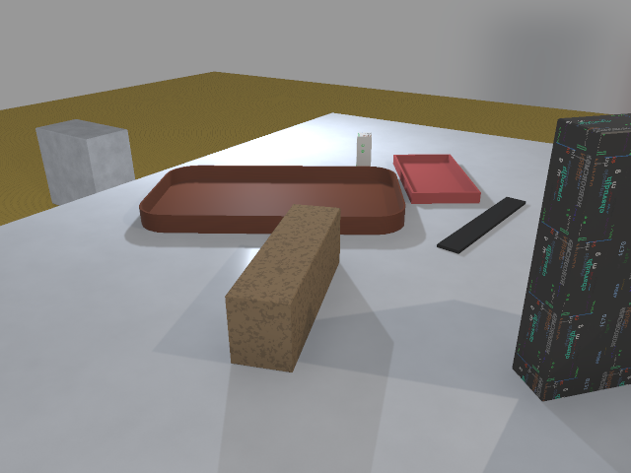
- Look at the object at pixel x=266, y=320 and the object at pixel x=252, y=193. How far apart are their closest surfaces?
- 5.7 centimeters
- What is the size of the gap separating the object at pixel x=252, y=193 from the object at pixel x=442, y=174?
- 1.3 centimeters
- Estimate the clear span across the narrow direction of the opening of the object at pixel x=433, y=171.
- 8.2 centimeters
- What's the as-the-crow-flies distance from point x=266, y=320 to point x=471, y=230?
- 32.1 centimeters
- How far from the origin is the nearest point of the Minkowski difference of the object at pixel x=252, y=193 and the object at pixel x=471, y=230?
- 5.5 centimeters
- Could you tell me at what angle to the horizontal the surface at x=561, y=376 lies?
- 90 deg
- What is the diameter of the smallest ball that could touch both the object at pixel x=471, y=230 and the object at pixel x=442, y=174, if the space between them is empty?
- 2.1 centimeters
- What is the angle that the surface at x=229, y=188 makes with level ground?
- 0 deg
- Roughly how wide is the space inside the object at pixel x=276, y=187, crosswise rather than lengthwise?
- 17.9 centimeters
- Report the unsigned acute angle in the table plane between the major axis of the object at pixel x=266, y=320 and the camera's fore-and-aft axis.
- 14 deg
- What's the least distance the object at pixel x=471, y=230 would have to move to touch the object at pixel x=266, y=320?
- 11.1 centimeters
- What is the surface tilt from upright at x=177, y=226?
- 0 deg
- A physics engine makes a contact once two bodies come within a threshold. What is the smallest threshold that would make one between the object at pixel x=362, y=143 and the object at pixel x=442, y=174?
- 4.0 centimeters
